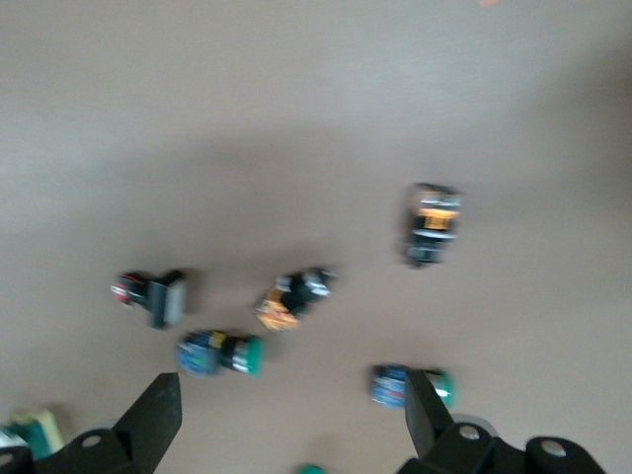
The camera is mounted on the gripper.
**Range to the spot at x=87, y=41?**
The distance between the lens and the spot at x=87, y=41 is 31.5 centimeters.

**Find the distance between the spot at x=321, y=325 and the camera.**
The camera's distance to the spot at x=321, y=325 comes out to 39.3 centimeters.

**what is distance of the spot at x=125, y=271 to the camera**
The spot at x=125, y=271 sits 37.6 centimeters from the camera.

